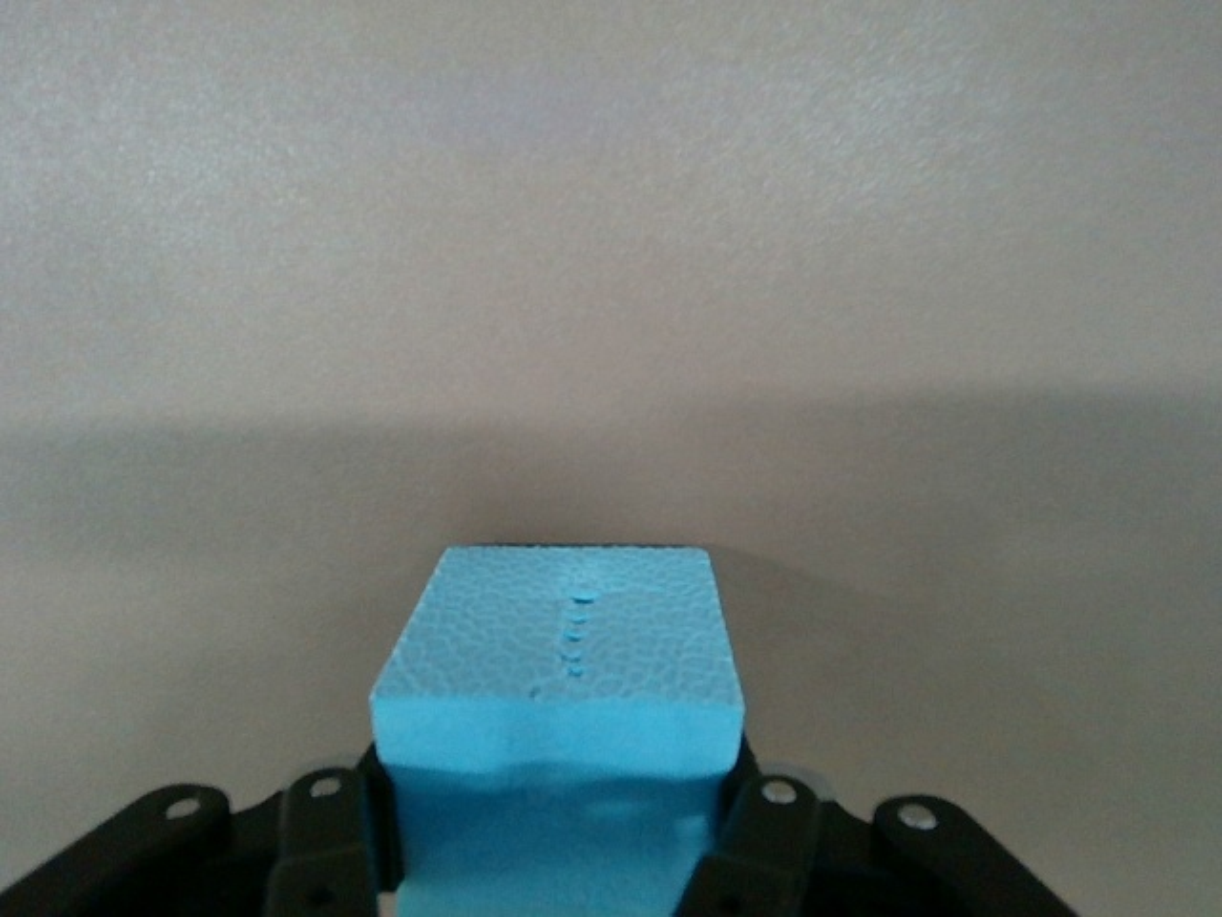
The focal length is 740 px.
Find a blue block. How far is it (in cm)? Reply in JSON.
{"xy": [558, 698], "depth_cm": 11.1}
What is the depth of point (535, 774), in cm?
11.5
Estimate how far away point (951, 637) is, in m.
0.18
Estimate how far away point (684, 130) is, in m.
0.15
